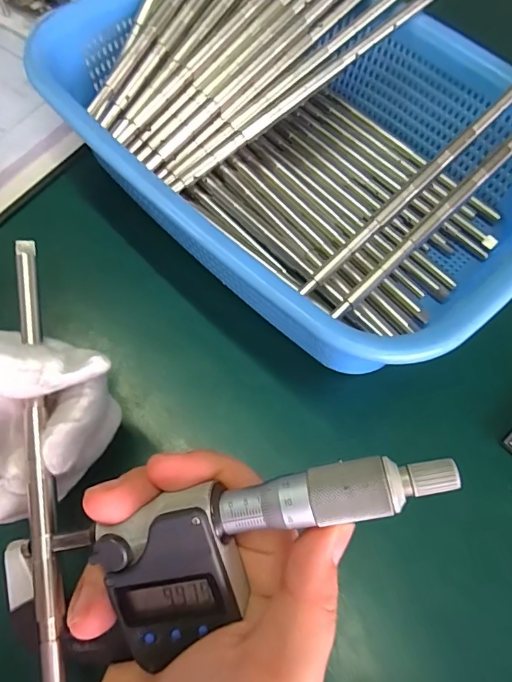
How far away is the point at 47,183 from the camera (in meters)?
0.310

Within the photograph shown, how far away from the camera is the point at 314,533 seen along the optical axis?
0.476 ft

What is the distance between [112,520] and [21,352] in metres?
0.071

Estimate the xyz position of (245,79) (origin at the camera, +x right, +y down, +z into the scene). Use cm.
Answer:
(-0.6, -15.8, 28.6)

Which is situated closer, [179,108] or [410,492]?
[410,492]

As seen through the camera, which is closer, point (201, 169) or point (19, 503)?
point (19, 503)

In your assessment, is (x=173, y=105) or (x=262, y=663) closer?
(x=262, y=663)

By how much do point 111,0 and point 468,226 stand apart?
26.0 centimetres

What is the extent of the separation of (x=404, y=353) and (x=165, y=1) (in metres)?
0.254

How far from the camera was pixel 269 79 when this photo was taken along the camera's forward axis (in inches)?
11.38

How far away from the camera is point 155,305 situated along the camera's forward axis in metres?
0.285

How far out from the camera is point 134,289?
0.287 meters

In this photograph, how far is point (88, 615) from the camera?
0.480 ft

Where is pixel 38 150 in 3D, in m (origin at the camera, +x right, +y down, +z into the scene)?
(-0.146, -0.127, 0.316)

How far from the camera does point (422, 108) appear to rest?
0.311 m

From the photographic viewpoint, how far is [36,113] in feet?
1.058

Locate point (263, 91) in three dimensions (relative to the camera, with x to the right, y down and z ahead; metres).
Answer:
(0.005, -0.153, 0.289)

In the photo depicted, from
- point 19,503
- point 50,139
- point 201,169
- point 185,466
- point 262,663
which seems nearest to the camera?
point 262,663

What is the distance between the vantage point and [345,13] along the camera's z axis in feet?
0.948

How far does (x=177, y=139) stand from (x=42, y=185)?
0.325 ft

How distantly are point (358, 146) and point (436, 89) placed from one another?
0.058m

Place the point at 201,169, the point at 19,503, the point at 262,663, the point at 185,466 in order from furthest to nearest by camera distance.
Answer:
the point at 201,169, the point at 19,503, the point at 185,466, the point at 262,663

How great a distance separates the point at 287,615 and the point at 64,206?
0.269 meters
